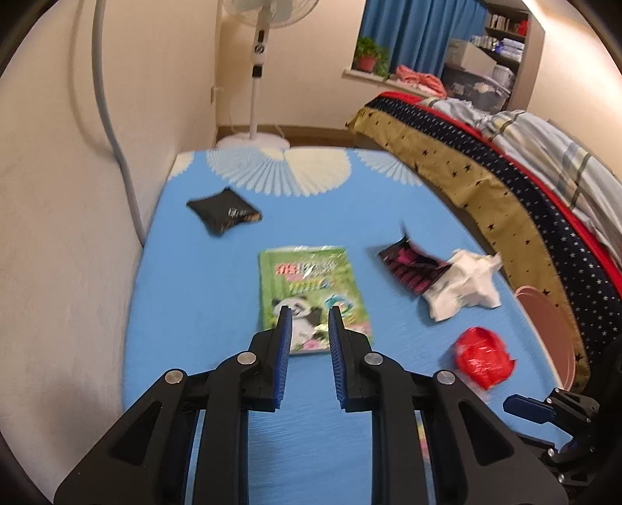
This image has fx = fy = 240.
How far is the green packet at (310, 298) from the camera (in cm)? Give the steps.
Physical span: about 9.7 cm
Edges: (260, 305), (360, 292)
Span in the image = sqrt((360 - 260)^2 + (305 - 292)^2) = 101 px
Distance from the camera = focal length * physical span / span in the image = 240 * 9.7 / 101 = 23.0 cm
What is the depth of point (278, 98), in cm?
117.3
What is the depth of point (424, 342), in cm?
20.2
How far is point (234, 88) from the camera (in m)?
1.050
